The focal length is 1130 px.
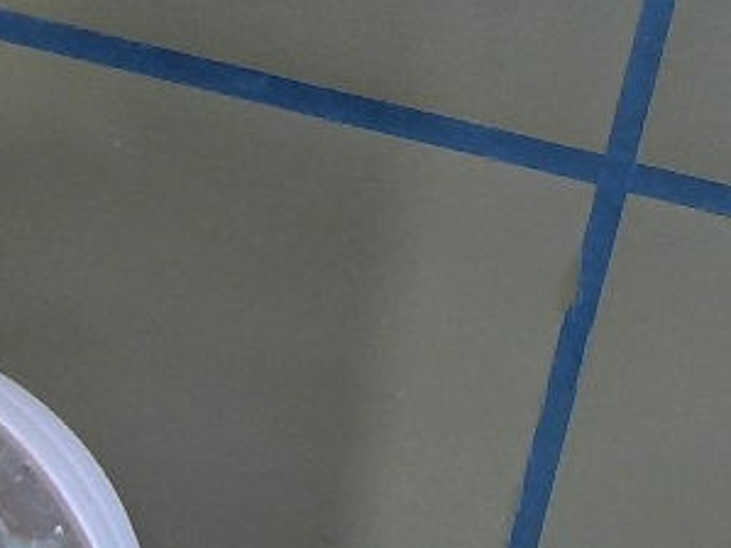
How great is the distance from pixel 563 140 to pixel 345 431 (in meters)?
0.118

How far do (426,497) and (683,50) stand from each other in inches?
6.58

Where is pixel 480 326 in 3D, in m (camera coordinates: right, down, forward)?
(0.037, 0.017, 0.366)

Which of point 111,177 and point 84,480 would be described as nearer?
point 84,480

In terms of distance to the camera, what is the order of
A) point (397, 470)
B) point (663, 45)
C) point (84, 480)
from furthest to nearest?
point (397, 470), point (663, 45), point (84, 480)

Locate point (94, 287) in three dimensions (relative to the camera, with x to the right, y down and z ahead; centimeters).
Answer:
(-8.7, 0.4, 38.1)

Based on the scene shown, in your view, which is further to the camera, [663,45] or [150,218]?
[150,218]

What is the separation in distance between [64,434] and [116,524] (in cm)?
3.0

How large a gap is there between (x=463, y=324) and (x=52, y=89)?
153mm

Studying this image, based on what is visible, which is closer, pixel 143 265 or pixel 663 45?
pixel 663 45

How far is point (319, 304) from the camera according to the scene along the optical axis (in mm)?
372

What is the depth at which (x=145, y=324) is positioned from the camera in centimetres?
38.0

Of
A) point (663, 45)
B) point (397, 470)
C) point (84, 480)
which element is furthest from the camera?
point (397, 470)

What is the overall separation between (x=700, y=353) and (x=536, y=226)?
6.7cm

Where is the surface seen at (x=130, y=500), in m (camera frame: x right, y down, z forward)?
(-0.076, 0.074, 0.386)

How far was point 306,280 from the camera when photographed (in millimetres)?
372

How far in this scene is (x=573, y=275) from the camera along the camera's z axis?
1.182 ft

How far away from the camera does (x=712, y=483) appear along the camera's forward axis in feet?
1.180

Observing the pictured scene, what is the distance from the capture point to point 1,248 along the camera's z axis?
0.385 metres

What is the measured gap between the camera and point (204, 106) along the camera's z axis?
0.372m

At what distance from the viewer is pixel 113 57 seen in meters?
0.374

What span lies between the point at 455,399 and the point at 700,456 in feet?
0.267

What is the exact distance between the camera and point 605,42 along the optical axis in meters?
0.353
